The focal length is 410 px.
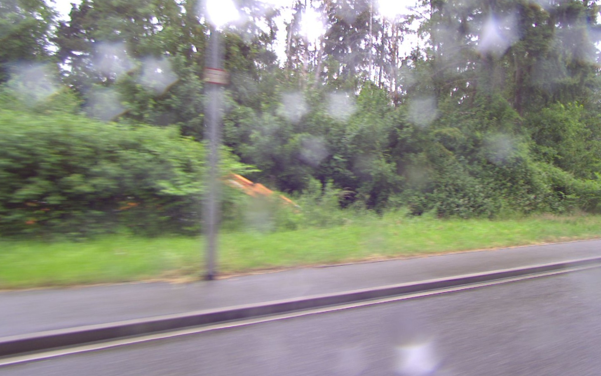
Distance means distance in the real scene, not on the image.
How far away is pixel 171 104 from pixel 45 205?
11.5 metres

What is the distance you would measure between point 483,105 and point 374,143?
25.1 feet

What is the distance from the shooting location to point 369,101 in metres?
22.6

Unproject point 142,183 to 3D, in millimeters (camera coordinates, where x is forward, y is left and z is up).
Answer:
(9384, 3609, 96)

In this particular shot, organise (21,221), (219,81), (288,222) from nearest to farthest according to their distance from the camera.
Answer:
1. (219,81)
2. (21,221)
3. (288,222)

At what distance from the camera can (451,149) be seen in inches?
793

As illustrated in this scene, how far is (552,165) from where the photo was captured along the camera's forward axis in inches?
814

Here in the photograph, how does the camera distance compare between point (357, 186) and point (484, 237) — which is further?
point (357, 186)

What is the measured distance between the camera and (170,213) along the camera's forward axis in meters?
10.5

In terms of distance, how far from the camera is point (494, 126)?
68.3ft

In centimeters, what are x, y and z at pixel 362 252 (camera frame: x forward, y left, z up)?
(761, -117, -116)

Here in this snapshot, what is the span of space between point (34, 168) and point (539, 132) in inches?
1016

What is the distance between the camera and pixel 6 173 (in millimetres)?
8032

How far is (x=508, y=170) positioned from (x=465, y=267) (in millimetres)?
13426

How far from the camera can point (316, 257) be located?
7.12 metres

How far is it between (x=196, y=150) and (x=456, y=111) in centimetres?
1750

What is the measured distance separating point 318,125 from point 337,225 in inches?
326

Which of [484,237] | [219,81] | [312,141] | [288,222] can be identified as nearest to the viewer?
[219,81]

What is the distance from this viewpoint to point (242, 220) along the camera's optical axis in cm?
1067

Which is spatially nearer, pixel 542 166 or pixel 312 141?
pixel 312 141

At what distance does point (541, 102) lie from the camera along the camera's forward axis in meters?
29.0

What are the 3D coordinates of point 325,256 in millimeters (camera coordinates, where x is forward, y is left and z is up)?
(7150, -437, -1157)

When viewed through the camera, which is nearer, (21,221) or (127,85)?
(21,221)
